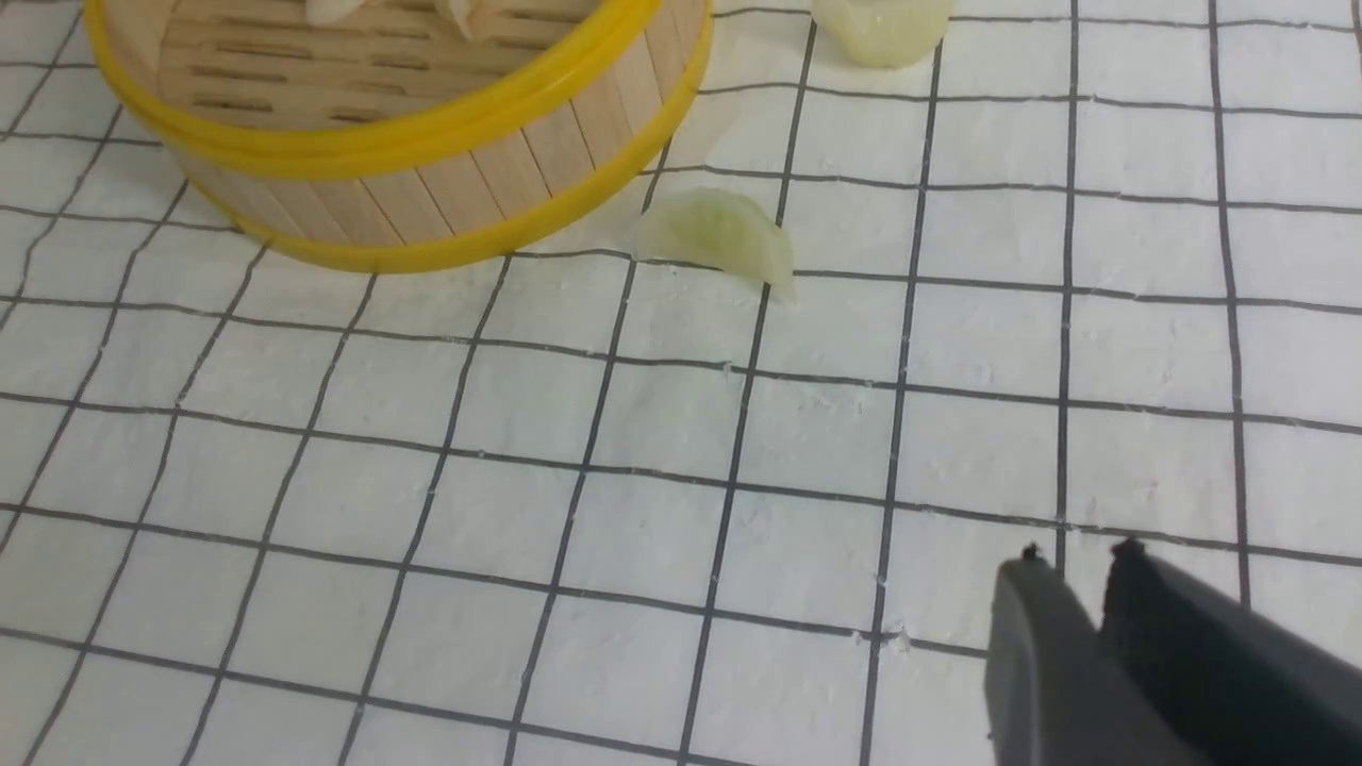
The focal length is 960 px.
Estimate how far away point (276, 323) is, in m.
0.367
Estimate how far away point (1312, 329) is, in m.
0.305
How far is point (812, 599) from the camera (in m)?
0.289
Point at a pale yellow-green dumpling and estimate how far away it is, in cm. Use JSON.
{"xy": [707, 227], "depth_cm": 33.7}
